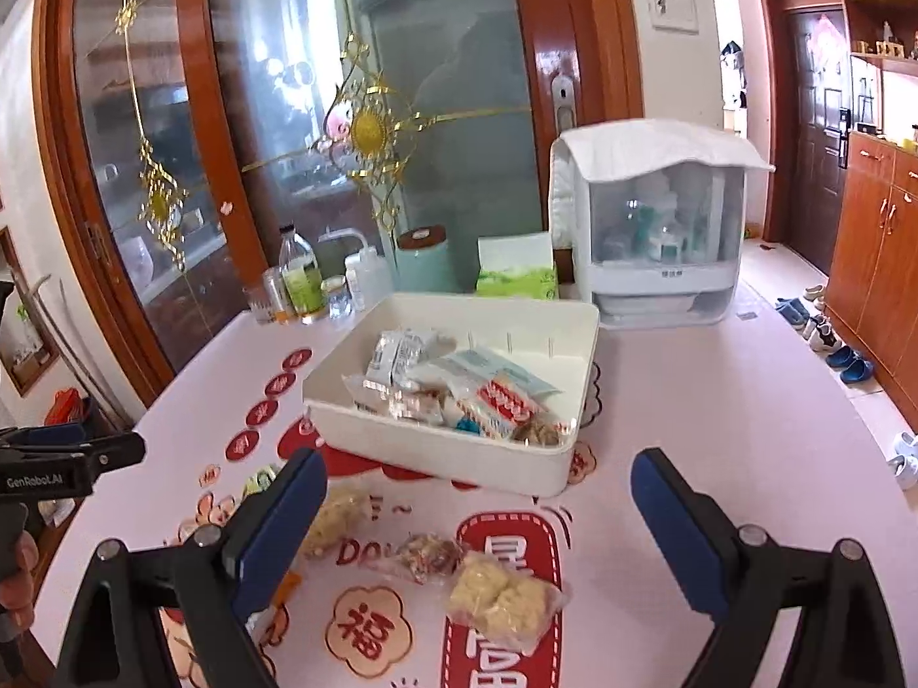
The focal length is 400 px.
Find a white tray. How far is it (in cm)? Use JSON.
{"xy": [551, 338], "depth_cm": 53.4}
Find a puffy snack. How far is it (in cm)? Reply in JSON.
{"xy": [344, 506], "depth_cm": 34.9}
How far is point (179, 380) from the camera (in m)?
0.63
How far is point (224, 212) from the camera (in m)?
0.71
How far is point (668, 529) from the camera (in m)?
0.08
